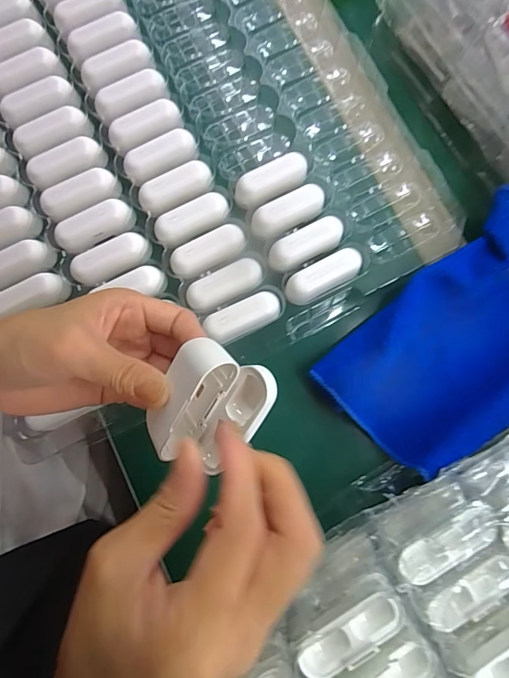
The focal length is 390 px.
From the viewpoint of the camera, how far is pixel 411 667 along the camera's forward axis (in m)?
0.251

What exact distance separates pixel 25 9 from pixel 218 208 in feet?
0.837

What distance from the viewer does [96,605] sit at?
0.159 meters

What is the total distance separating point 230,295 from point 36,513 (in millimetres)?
231

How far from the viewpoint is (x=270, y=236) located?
307mm

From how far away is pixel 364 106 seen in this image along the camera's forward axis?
1.063 feet

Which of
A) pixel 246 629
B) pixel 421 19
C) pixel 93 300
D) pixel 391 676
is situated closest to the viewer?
pixel 246 629

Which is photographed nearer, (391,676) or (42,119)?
(391,676)

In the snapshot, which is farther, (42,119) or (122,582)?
(42,119)

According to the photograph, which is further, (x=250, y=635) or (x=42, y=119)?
(x=42, y=119)

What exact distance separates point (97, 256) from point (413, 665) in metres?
0.339

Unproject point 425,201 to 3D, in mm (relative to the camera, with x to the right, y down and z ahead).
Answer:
(146, -120, 323)

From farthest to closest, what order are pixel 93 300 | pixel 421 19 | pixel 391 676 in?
pixel 421 19 > pixel 391 676 > pixel 93 300

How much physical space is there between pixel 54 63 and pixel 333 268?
30.1 centimetres

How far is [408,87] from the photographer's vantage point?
1.126ft

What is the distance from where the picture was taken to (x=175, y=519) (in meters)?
0.168

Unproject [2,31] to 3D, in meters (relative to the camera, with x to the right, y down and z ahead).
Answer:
(-0.218, -0.268, 0.304)

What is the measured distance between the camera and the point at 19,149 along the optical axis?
0.306 meters

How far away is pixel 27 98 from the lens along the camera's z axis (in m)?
0.304

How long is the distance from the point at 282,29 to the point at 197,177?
17.1 centimetres

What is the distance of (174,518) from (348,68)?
36.5 centimetres

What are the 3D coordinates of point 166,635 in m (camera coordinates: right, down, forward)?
(-0.030, 0.098, 0.142)

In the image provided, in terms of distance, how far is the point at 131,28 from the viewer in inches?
12.22
